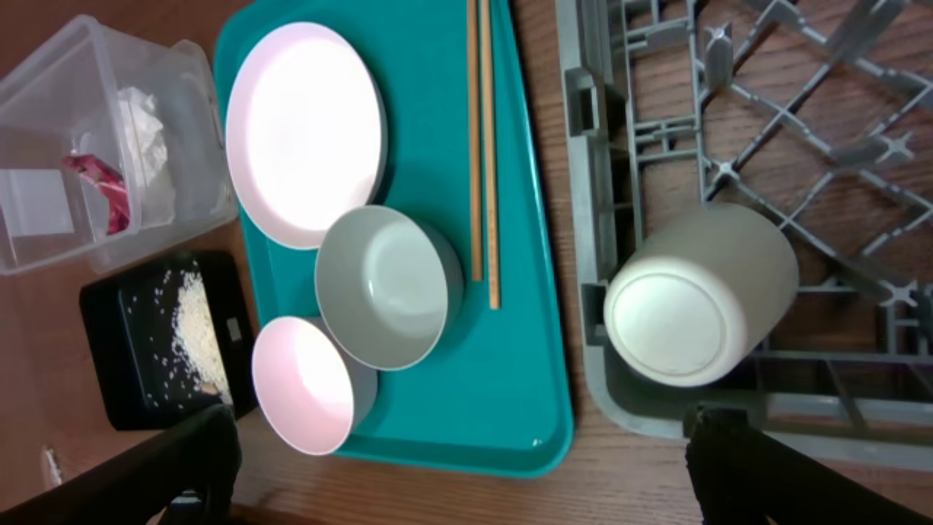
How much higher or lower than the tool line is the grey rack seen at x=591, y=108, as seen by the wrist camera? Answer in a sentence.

The gripper-frame vertical offset from the gripper line to the grey rack seen at x=591, y=108 comes out to 0.044 metres up.

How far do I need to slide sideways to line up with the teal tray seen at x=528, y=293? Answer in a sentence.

The off-center distance of the teal tray seen at x=528, y=293 from the gripper centerline is 0.045 metres to the right.

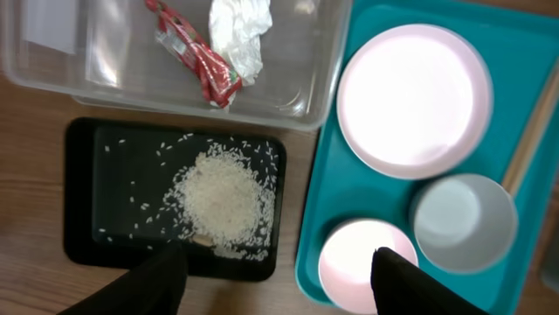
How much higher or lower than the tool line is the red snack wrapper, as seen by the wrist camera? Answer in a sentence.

The gripper-frame vertical offset from the gripper line to the red snack wrapper comes out to 0.035 metres up.

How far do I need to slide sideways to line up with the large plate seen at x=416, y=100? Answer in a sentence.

The off-center distance of the large plate seen at x=416, y=100 from the gripper centerline is 0.174 metres to the right.

